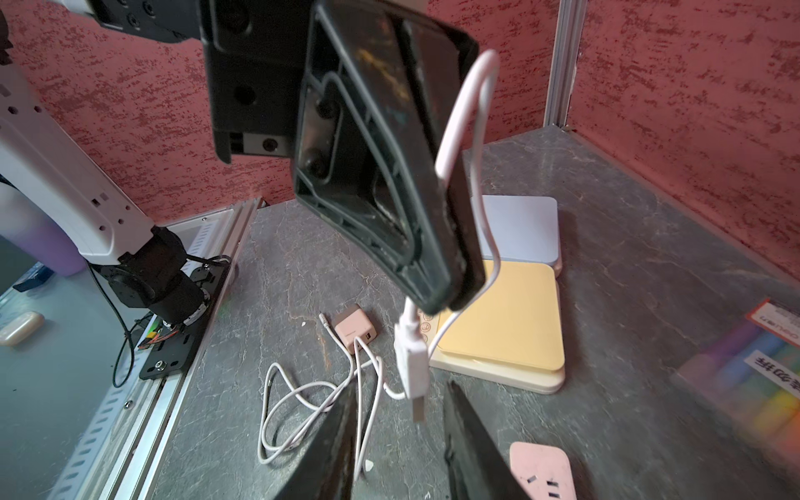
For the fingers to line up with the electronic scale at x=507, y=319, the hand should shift 5 in right.
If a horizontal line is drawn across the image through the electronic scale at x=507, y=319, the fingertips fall below it.
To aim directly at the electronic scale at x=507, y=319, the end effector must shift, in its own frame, down.
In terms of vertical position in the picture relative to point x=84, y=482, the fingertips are further up.
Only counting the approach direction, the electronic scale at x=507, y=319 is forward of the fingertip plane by 7 in.
